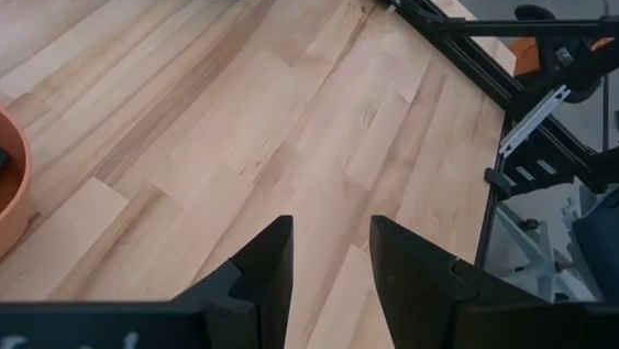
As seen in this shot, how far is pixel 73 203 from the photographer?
31.8 cm

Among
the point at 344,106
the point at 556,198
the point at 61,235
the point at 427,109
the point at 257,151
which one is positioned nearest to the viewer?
the point at 61,235

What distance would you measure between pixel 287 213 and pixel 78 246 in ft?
0.689

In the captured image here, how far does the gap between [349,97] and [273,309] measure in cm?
47.9

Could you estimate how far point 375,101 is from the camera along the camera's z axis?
548 mm

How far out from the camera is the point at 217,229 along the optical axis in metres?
0.372

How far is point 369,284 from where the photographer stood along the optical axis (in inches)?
17.23

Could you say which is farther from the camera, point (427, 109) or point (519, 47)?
point (519, 47)

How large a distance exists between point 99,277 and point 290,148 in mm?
248

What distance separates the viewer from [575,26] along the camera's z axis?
1.846 ft

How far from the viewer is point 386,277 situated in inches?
3.58

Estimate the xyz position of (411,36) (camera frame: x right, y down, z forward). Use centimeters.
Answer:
(18.6, -25.1, 65.1)

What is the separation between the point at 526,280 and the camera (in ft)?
5.983

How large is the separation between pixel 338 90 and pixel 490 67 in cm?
38.0

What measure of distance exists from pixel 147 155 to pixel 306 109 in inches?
8.33

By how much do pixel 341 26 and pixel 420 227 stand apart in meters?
0.333

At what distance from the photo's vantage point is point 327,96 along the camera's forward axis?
1.658 feet

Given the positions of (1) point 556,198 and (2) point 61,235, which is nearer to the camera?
(2) point 61,235

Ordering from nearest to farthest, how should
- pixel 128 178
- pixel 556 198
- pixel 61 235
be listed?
pixel 61 235 < pixel 128 178 < pixel 556 198

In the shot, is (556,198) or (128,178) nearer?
(128,178)

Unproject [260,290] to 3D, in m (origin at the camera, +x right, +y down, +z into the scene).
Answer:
(-0.009, 0.020, 0.062)

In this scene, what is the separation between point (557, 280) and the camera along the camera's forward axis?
5.767 ft

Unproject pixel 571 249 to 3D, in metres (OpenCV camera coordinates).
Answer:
(1.061, 0.303, 1.458)
